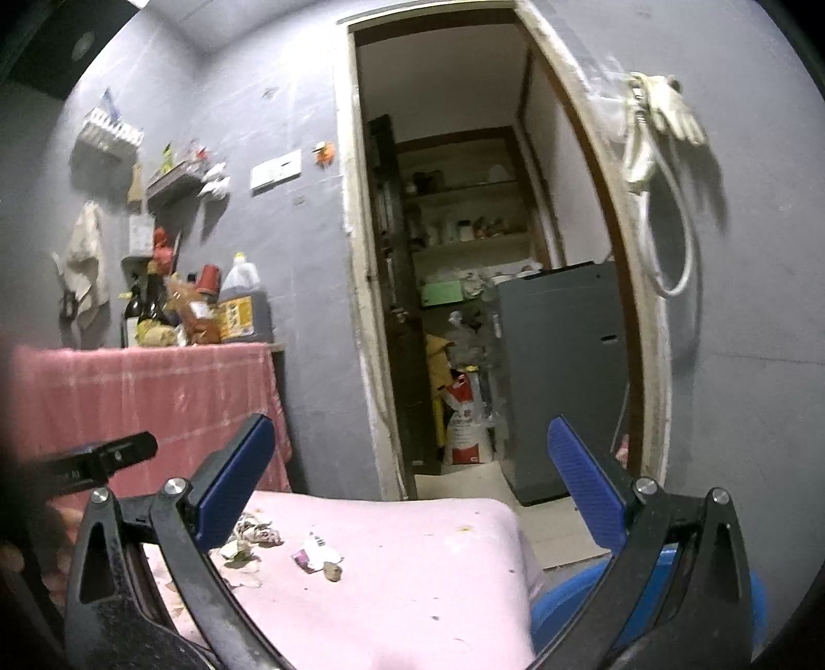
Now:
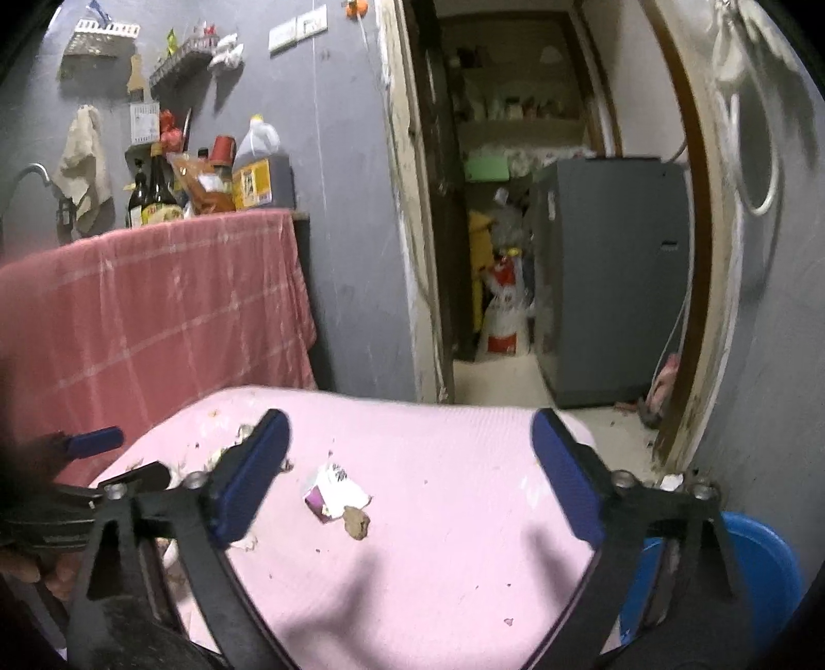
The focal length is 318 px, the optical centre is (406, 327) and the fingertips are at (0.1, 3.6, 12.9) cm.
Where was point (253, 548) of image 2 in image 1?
[260, 586]
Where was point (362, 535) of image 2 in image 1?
[337, 578]
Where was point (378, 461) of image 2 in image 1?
[347, 535]
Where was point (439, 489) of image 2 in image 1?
[395, 550]
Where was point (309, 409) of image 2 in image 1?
[292, 505]
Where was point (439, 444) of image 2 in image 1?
[391, 524]
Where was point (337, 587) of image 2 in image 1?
[320, 608]
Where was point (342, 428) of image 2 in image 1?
[318, 517]
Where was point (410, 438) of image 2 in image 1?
[370, 521]
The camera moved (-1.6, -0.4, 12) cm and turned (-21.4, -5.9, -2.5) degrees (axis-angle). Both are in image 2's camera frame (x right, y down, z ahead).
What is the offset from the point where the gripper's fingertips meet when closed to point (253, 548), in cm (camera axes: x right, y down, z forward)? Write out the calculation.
Same point in image 1: (260, 586)
Lens distortion: too large to triangulate
Depth ≈ 15.0 cm
Right of the camera ≈ -9.8 cm
Down from the camera ≈ 14.3 cm
Offset = (right, down, depth) - fingertips = (-9.8, 14.3, 15.0) - (0.1, 3.6, 12.9) = (-9.9, 10.7, 2.1) cm
Between the fingers? no
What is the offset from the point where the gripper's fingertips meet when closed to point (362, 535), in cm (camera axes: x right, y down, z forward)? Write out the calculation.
Same point in image 1: (337, 578)
Lens distortion: too large to triangulate
Depth ≈ 17.0 cm
Right of the camera ≈ -2.8 cm
Down from the camera ≈ 13.3 cm
Offset = (right, down, depth) - fingertips = (-2.8, 13.3, 17.0) - (0.1, 3.6, 12.9) = (-2.9, 9.7, 4.1) cm
Between the fingers? no
